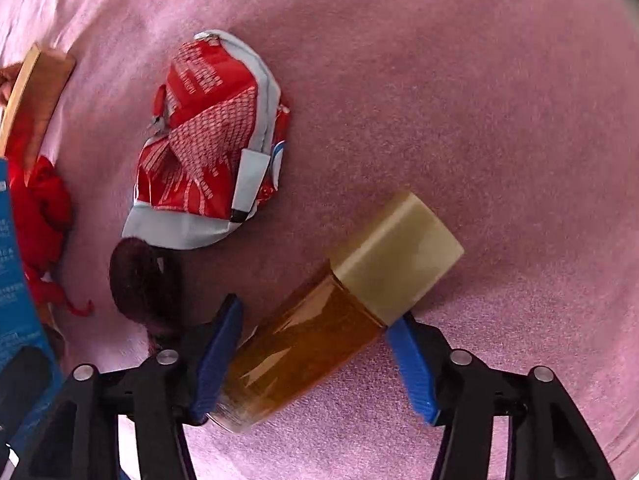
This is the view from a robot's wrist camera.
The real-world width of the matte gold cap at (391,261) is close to 3 centimetres.
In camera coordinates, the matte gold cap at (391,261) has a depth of 8 centimetres.
